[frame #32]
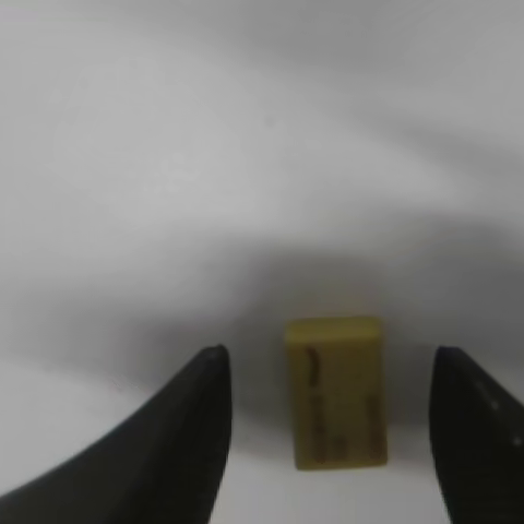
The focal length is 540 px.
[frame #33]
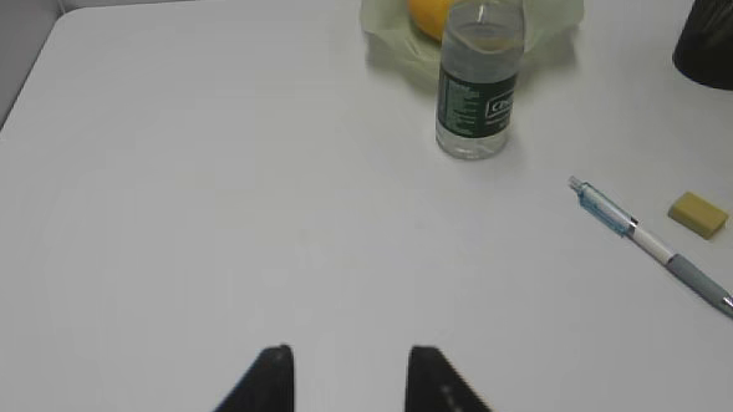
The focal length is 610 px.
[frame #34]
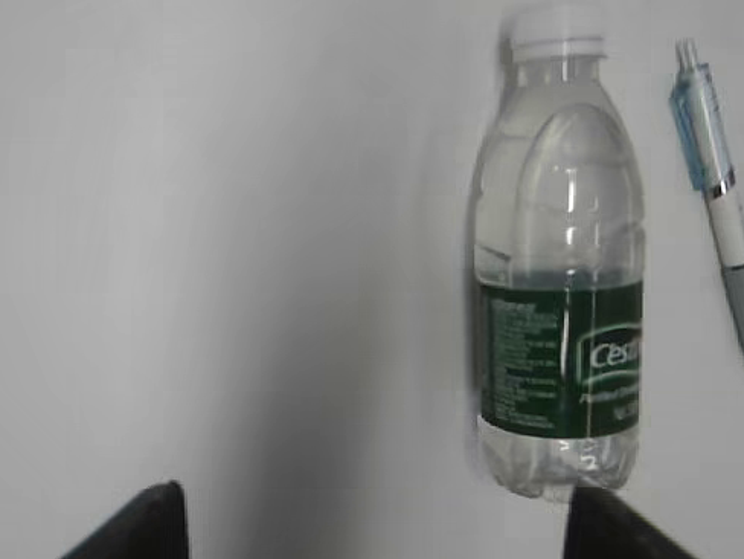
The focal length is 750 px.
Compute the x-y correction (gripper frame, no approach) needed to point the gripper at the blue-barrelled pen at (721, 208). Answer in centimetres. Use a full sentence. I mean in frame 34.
The gripper is lined up with the blue-barrelled pen at (721, 208) once it moves 14.3 cm right and 1.3 cm up.
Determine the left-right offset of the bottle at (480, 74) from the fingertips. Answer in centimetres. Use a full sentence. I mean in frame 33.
The left/right gap between the gripper fingers and the bottle at (480, 74) measures 10.0 cm right.
